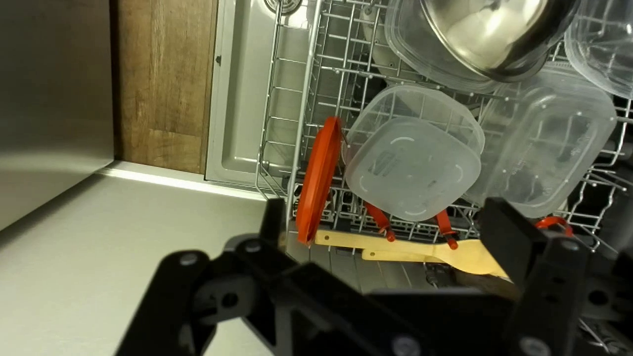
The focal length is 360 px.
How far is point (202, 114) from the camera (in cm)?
101.5
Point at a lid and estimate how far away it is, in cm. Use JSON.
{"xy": [326, 149], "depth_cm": 40.8}
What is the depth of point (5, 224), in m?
0.65
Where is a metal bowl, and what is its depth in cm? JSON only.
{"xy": [497, 33], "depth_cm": 38.3}
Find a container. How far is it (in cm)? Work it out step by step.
Pixel: (412, 154)
Endpoints: (378, 208), (449, 97)
Apparent size = √((449 − 378)² + (208 − 97)²) = 132 px
True size ≈ 16.5 cm
Distance from the camera = focal length × true size ÷ apparent size = 360 × 16.5 ÷ 132 = 45.0 cm
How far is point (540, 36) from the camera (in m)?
0.39
